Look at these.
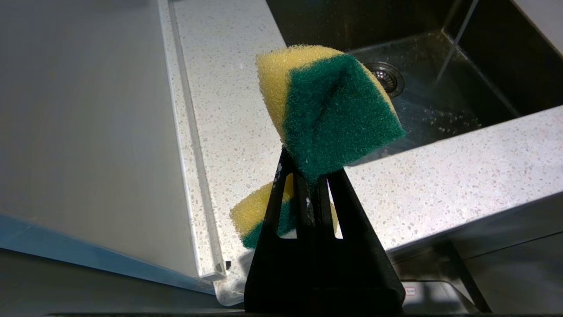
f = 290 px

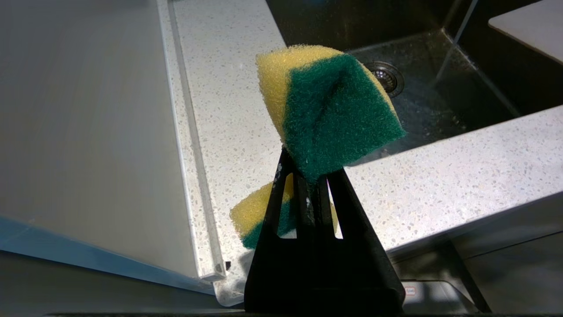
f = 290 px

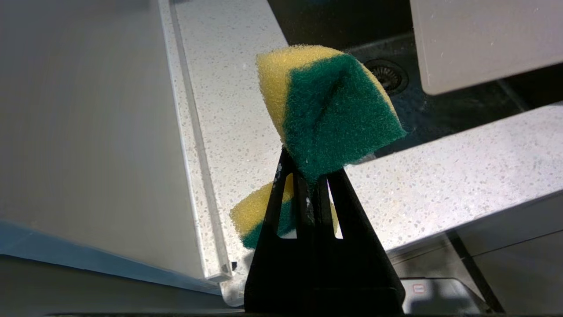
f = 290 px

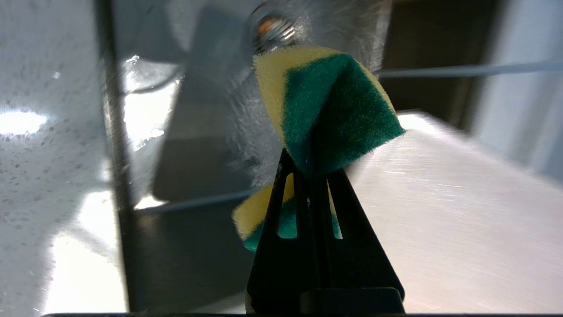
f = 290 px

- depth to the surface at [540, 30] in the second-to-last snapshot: 319 mm
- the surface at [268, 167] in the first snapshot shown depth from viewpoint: 338 mm
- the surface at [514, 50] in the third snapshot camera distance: 327 mm
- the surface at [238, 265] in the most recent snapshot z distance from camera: 355 mm
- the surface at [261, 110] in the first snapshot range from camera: 377 mm
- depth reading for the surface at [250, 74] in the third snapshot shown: 413 mm
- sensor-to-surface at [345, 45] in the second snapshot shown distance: 713 mm
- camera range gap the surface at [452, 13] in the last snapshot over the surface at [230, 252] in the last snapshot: 91 mm
